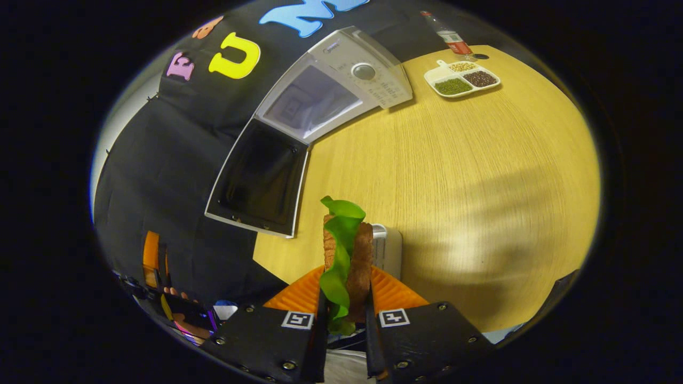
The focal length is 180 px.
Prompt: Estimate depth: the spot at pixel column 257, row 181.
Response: About 383 mm from the camera.

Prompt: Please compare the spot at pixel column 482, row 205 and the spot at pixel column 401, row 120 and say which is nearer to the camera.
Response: The spot at pixel column 482, row 205 is closer.

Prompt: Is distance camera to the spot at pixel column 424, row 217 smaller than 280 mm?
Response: yes

